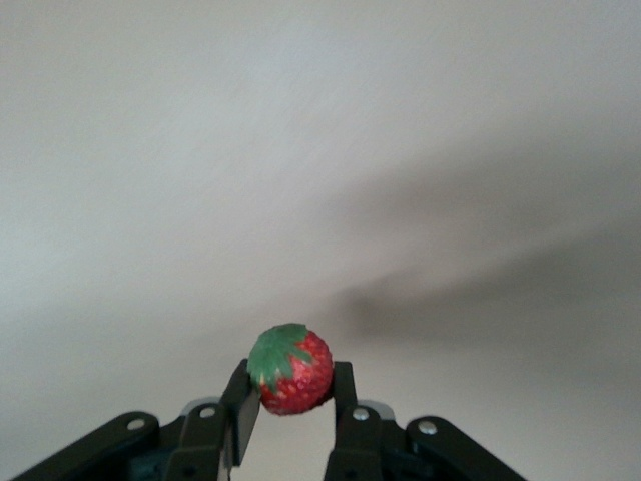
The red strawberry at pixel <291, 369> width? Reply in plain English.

The red strawberry at pixel <291, 369>: about 2.9 cm.

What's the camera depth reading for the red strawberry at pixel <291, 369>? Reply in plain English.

Approximately 13.4 cm.

